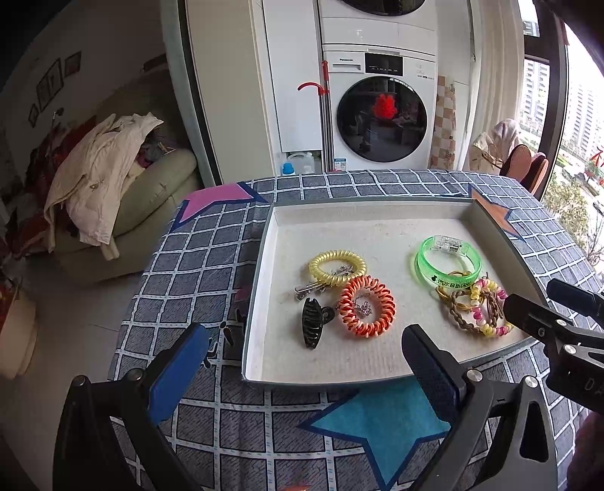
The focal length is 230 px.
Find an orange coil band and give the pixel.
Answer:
[366, 311]

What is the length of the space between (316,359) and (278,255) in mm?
130

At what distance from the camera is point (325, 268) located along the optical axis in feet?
0.79

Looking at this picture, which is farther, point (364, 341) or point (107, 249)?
point (107, 249)

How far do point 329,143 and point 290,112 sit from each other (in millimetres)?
283

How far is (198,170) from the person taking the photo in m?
1.01

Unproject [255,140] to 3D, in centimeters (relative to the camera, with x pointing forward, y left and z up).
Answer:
(87.6, 20.5, 49.4)

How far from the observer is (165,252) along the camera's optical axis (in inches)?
11.56

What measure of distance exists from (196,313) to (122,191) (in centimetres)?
82.7

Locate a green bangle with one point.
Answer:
[446, 265]

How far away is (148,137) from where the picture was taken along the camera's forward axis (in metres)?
0.80

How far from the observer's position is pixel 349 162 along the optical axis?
47.52 inches

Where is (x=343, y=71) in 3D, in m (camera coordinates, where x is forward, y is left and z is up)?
(0.841, -0.185, 0.895)

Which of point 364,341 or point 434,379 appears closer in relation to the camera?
point 434,379

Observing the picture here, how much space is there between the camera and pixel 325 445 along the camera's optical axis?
127mm

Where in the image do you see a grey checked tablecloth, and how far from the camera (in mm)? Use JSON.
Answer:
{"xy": [211, 265], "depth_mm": 266}

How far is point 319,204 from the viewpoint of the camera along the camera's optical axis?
0.28 metres

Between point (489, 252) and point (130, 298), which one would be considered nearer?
point (489, 252)

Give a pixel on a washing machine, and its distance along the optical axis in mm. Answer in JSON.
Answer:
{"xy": [381, 113], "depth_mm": 980}

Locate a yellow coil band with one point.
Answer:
(336, 266)

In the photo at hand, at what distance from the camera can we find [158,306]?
0.23 m

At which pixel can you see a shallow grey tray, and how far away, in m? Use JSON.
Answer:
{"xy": [260, 265], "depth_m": 0.215}

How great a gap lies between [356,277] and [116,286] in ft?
4.40
